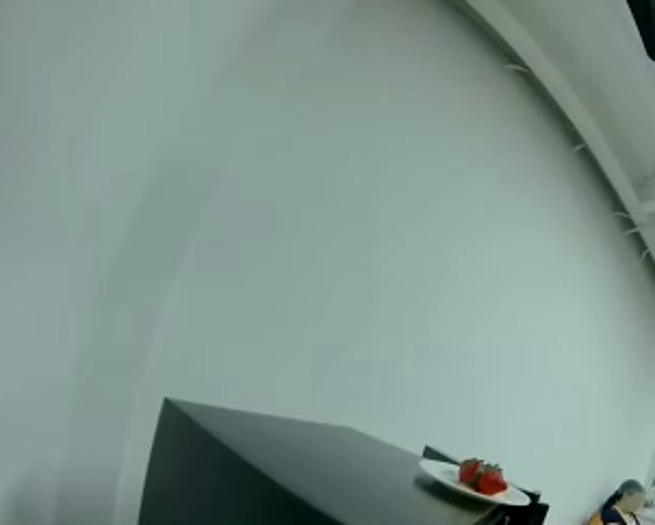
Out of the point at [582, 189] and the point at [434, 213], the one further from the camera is the point at [582, 189].
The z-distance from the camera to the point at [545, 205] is 53 inches.
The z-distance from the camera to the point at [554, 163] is 56 inches.
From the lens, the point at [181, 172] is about 33 inches away.
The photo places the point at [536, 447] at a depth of 44 inches.
